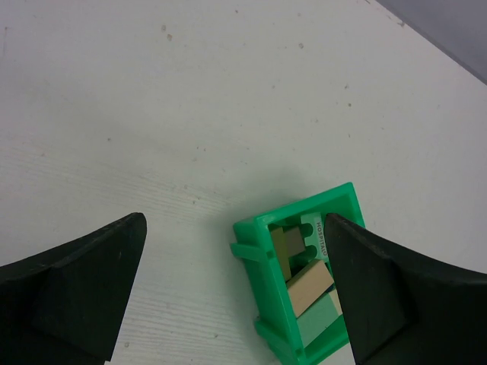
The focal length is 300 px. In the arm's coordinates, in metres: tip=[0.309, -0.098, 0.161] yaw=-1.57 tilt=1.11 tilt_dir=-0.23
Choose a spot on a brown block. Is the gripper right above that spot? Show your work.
Brown block: at (288, 246)
Going straight down, the gripper lands at: (167, 242)
Gap right in the picture: about 0.115 m
Gap up in the picture: about -0.004 m
Picture right, in the arm's axes = (cos(yaw), sin(yaw)) = (cos(-1.57), sin(-1.57)) = (0.001, -1.000)
Picture up, in the arm's axes = (-sin(yaw), cos(yaw)) = (1.000, 0.001)
Move = gap right * picture right + gap up * picture up = 0.115 * (0.001, -1.000) + (-0.004) * (1.000, 0.001) = (-0.004, -0.115) m
New position = tip + move = (0.309, -0.098) + (-0.004, -0.115) = (0.305, -0.213) m
Length of the move = sqrt((-0.004)^2 + (-0.115)^2) = 0.115 m
Lined up (within 0.02 m)? 0.115 >= 0.02, so no
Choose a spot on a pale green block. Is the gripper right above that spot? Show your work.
Pale green block: at (319, 319)
Going straight down, the gripper lands at: (167, 242)
Gap right in the picture: about 0.141 m
Gap up in the picture: about -0.075 m
Picture right, in the arm's axes = (cos(yaw), sin(yaw)) = (cos(-1.57), sin(-1.57)) = (0.001, -1.000)
Picture up, in the arm's axes = (-sin(yaw), cos(yaw)) = (1.000, 0.001)
Move = gap right * picture right + gap up * picture up = 0.141 * (0.001, -1.000) + (-0.075) * (1.000, 0.001) = (-0.075, -0.141) m
New position = tip + move = (0.309, -0.098) + (-0.075, -0.141) = (0.234, -0.239) m
Length of the move = sqrt((-0.075)^2 + (-0.141)^2) = 0.160 m
Lined up (within 0.02 m)? 0.160 >= 0.02, so no
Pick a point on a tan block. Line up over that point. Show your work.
Tan block: at (308, 284)
Going straight down, the gripper lands at: (167, 242)
Gap right in the picture: about 0.125 m
Gap up in the picture: about -0.041 m
Picture right, in the arm's axes = (cos(yaw), sin(yaw)) = (cos(-1.57), sin(-1.57)) = (0.001, -1.000)
Picture up, in the arm's axes = (-sin(yaw), cos(yaw)) = (1.000, 0.001)
Move = gap right * picture right + gap up * picture up = 0.125 * (0.001, -1.000) + (-0.041) * (1.000, 0.001) = (-0.041, -0.125) m
New position = tip + move = (0.309, -0.098) + (-0.041, -0.125) = (0.268, -0.223) m
Length of the move = sqrt((-0.041)^2 + (-0.125)^2) = 0.132 m
Lined up before the move (within 0.02 m)? 0.132 >= 0.02, so no
